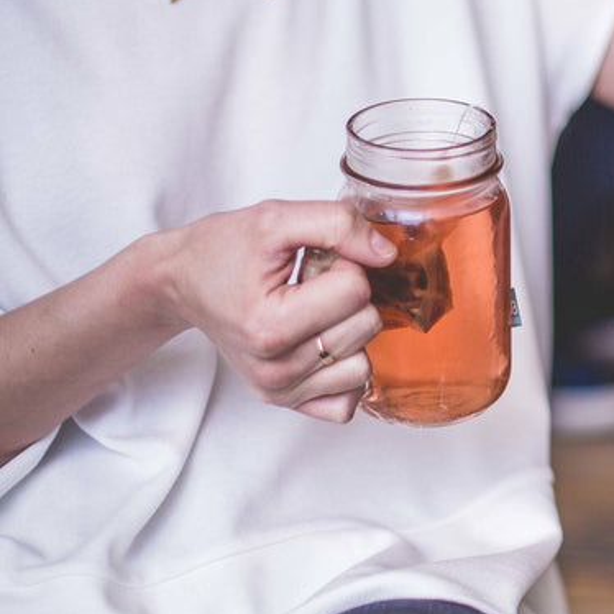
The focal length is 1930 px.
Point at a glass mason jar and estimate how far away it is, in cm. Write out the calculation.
Pixel: (434, 256)
Endpoints: (421, 99), (447, 421)
Size in pixels = √((447 - 421)² + (421 - 99)²) = 323 px
Actual size ≈ 13.9 cm
Distance = focal length · actual size / size in pixels = 1930 · 13.9 / 323 = 83.1 cm
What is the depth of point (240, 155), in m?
0.96
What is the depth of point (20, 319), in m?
0.86
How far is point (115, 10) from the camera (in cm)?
93.5
